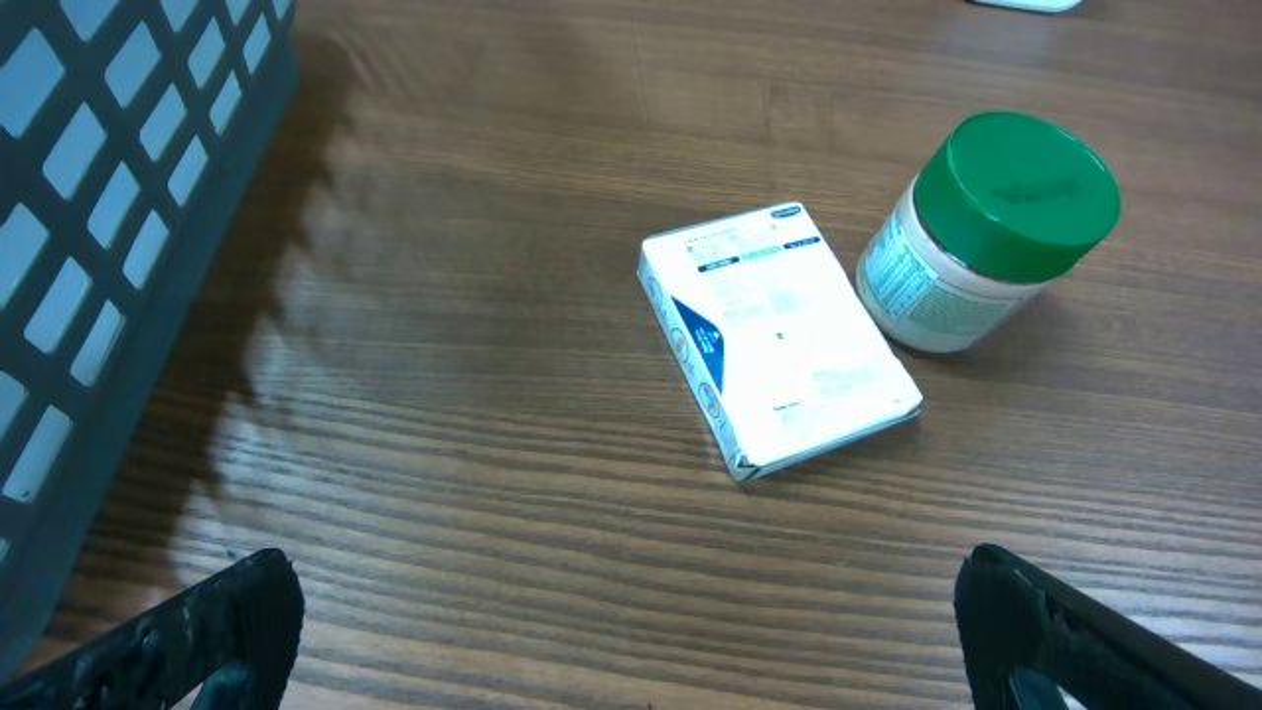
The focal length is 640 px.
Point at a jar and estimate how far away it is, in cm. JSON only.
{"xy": [1010, 206], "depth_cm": 22.6}
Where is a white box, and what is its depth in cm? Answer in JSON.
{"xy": [799, 381], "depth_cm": 25.3}
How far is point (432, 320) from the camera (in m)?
0.275
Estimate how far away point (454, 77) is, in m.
0.346
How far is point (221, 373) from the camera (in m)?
0.254
